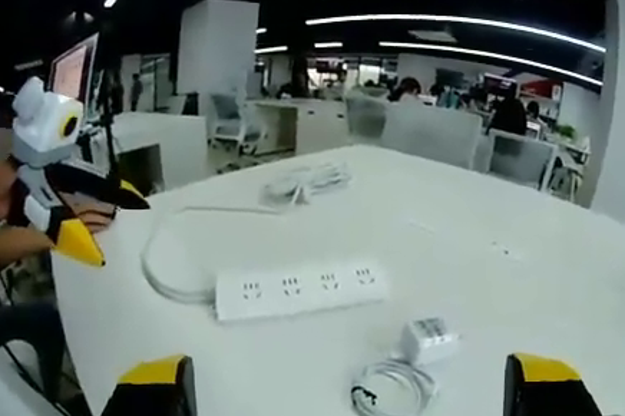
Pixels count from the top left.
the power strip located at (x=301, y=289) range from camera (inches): 13
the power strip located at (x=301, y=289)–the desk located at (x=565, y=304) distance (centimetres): 38
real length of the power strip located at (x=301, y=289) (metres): 0.20
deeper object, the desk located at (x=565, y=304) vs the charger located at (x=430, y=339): desk
